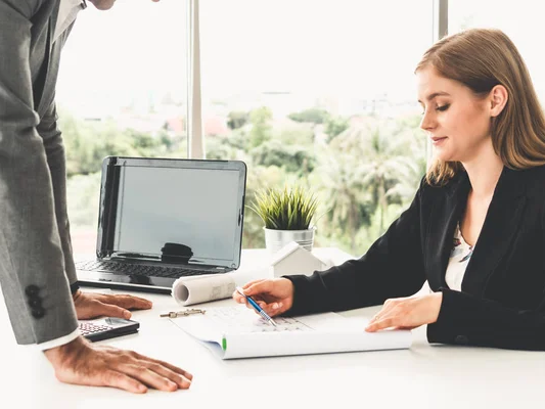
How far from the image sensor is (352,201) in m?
3.49

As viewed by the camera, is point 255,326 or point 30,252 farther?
point 255,326

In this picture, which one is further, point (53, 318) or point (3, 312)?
point (3, 312)

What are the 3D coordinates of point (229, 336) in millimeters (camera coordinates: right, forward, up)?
(-64, 1043, -198)

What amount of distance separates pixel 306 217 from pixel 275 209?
0.30 feet

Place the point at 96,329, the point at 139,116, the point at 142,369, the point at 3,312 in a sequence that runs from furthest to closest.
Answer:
1. the point at 139,116
2. the point at 3,312
3. the point at 96,329
4. the point at 142,369

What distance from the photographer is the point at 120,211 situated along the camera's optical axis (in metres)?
1.83

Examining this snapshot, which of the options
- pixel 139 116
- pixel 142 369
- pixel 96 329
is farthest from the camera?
pixel 139 116

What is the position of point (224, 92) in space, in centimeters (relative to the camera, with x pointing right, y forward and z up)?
(-21, 303, 49)

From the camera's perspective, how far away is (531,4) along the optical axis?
329 centimetres

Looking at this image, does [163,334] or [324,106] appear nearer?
[163,334]

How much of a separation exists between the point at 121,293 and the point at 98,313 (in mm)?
184

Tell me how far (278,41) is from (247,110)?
340mm

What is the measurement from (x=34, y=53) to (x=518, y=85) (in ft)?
3.26

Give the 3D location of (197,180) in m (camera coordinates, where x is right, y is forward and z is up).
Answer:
(-0.19, 1.79, 0.06)

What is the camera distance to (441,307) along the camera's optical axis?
1156mm

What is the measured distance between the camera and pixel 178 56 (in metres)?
2.91

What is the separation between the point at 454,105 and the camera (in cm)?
151

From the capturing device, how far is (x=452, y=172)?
1620 mm

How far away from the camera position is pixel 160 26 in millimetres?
2886

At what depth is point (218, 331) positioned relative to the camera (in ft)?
3.86

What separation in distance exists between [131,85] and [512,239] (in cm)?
198

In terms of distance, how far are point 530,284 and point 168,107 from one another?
1.94m
